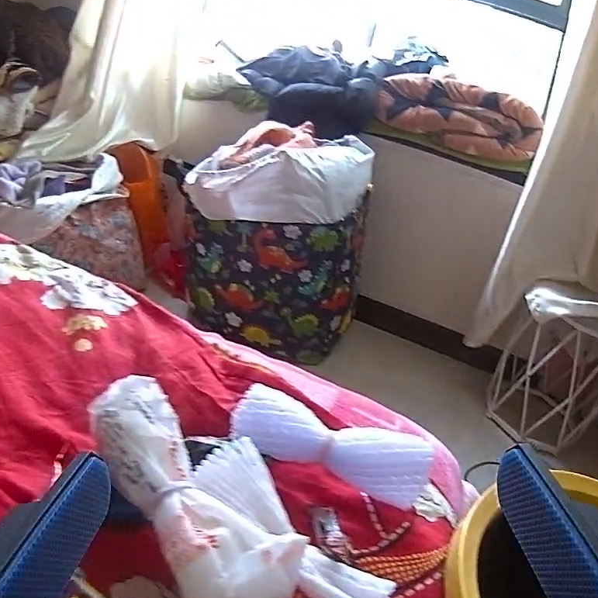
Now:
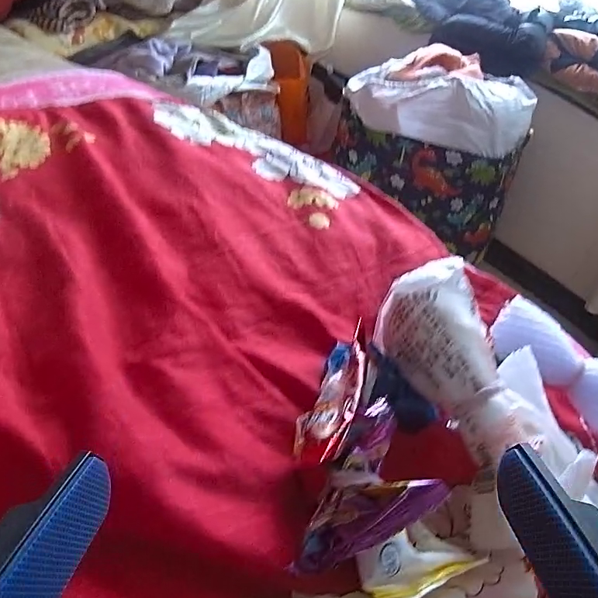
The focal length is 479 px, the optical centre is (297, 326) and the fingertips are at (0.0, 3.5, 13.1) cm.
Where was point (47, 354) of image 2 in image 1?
out of view
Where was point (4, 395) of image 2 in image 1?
out of view
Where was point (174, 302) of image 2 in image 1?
out of view
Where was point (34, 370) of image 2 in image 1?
out of view
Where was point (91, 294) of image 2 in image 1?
out of view
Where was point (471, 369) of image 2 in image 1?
[147, 475]
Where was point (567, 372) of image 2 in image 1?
[311, 449]
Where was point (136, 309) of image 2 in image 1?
out of view
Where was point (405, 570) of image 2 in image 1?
out of view
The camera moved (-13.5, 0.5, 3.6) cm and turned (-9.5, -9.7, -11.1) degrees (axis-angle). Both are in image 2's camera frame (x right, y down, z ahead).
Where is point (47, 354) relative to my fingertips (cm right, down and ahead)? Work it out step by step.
Same point in image 1: out of view, so can't triangulate
Estimated depth ≈ 21.7 cm
Right of the camera ≈ -12.6 cm
Down from the camera ≈ 1.4 cm
Offset = (right, down, depth) - fingertips = (-12.6, 1.4, 21.7) - (0.0, 3.5, 13.1) = (-12.6, -2.1, 8.6) cm
Between the fingers? no
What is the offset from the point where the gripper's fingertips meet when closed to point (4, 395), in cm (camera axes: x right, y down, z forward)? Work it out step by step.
Same point in image 1: out of view, so can't triangulate
Estimated depth ≈ 18.8 cm
Right of the camera ≈ -13.4 cm
Down from the camera ≈ 3.2 cm
Offset = (right, down, depth) - fingertips = (-13.4, 3.2, 18.8) - (0.0, 3.5, 13.1) = (-13.4, -0.3, 5.7) cm
Between the fingers? no
